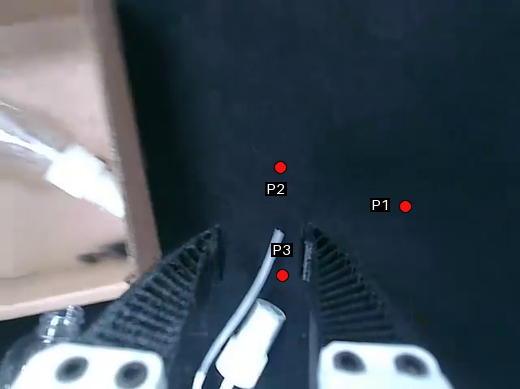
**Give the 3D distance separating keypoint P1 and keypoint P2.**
It comes to 75 mm.

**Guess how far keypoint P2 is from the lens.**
Somewhere near 209 mm.

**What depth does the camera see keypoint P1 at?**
210 mm from the camera.

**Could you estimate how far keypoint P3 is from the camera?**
Keypoint P3 sits about 211 mm away.

